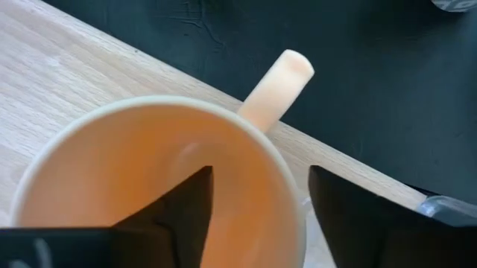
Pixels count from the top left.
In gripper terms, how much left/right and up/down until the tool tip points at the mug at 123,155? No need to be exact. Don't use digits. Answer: Left sixty-five millimetres; up nine millimetres
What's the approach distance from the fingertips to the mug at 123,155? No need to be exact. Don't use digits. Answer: Six millimetres
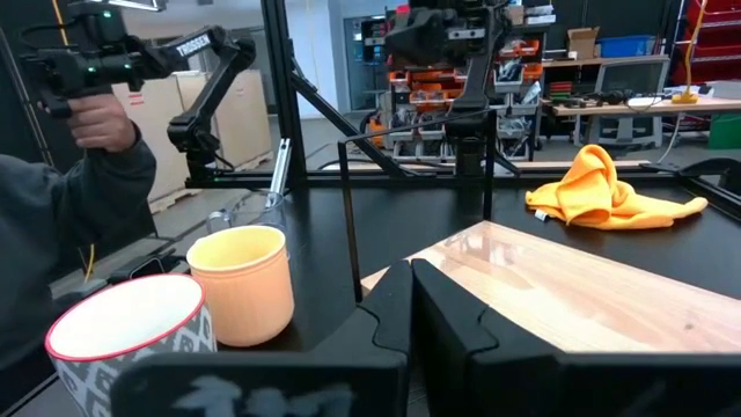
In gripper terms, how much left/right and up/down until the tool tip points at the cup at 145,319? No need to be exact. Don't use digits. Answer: Left one hundred fifty-nine millimetres; down ninety-six millimetres
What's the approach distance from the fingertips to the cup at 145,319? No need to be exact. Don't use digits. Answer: One hundred six millimetres
